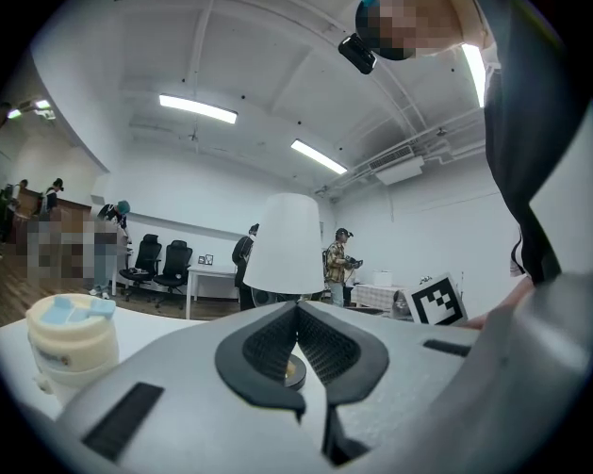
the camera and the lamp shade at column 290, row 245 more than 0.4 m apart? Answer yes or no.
no
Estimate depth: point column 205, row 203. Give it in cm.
Around 259.0 cm.
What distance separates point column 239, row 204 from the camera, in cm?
I'd estimate 296.0 cm.
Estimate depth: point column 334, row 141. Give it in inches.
Its depth is about 97.1 in.
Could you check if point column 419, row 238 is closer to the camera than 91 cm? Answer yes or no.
no
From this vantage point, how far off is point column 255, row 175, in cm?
Roughly 314.8 cm from the viewpoint.
